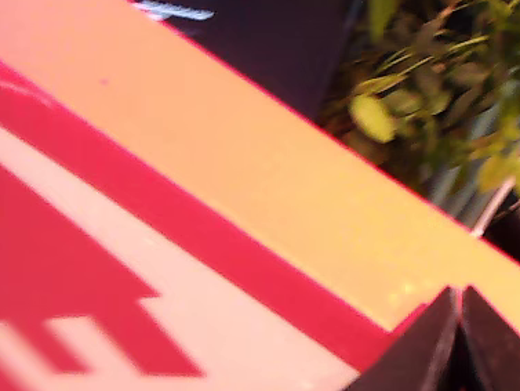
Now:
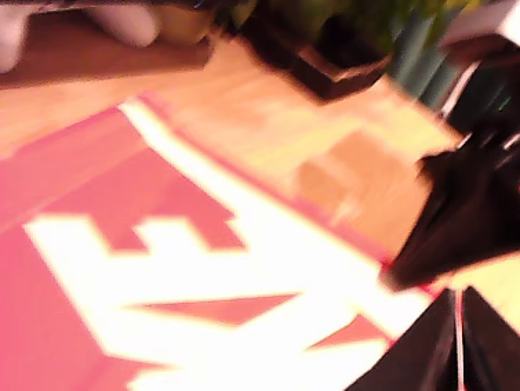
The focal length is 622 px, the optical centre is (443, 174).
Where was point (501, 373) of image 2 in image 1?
on the gripper
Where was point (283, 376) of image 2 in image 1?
out of view
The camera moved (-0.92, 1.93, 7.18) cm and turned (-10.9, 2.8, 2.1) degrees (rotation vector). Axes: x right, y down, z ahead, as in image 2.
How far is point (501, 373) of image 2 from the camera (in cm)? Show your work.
Same point in image 1: it moves with the camera, so can't triangulate
Depth by eye ≈ 9.3 cm
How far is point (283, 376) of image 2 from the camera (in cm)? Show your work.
Same point in image 1: out of view, so can't triangulate
Depth by eye ≈ 39.6 cm
